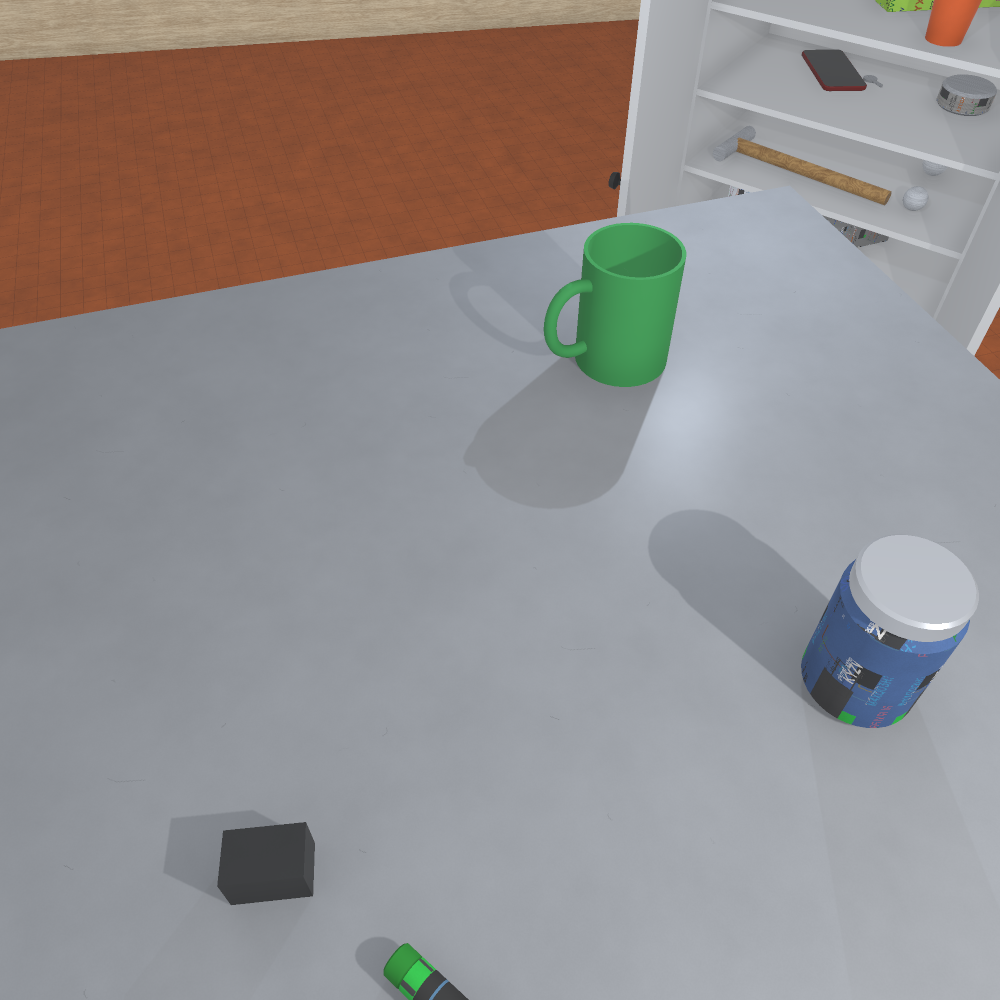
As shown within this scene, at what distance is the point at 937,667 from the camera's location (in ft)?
1.493

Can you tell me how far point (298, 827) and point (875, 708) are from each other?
315 mm

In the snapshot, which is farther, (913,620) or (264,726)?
(264,726)

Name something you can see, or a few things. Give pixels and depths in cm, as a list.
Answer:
- block (267,863): 42.5 cm

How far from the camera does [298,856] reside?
1.401 ft

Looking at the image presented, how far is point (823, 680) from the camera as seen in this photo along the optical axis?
494 millimetres

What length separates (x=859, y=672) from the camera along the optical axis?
466 millimetres

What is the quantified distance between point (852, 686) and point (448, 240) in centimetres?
166.0

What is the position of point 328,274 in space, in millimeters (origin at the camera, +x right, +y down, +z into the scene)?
(-158, -208, 804)

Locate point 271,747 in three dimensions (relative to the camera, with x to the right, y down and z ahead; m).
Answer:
(-0.130, 0.141, 0.495)

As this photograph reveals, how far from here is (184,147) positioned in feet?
7.357

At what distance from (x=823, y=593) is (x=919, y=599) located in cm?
13.2

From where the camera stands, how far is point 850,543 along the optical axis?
0.594m

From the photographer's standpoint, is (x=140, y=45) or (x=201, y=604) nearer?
(x=201, y=604)

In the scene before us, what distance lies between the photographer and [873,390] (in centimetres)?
69.8

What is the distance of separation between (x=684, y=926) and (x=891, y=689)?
0.539ft

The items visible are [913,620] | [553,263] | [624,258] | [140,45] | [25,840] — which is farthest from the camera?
[140,45]

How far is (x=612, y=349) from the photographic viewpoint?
675 millimetres
